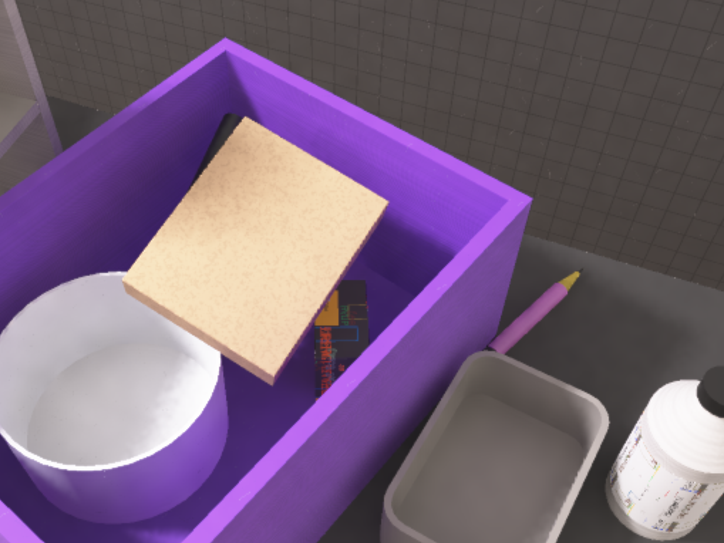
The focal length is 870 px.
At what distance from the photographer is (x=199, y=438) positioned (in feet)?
2.020

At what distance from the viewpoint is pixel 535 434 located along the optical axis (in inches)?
27.69

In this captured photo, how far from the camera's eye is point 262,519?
20.30 inches

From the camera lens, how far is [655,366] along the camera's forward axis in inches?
29.59

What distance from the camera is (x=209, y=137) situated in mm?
776

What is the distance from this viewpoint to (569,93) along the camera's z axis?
1.129m

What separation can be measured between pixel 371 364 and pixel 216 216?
0.175 metres

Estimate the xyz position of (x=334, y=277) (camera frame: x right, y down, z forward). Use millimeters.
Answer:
(-20, 5, 631)

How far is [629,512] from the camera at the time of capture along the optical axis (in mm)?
648

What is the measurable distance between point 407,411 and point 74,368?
28.4 centimetres

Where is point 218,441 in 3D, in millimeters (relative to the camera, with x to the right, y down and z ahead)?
(-110, 130, 659)

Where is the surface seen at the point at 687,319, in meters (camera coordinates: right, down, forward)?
(0.280, 0.041, 0.784)

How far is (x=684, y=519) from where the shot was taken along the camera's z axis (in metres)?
0.627

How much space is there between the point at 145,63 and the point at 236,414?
2.732ft

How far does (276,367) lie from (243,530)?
0.133 m

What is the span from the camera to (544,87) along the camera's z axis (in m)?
1.136
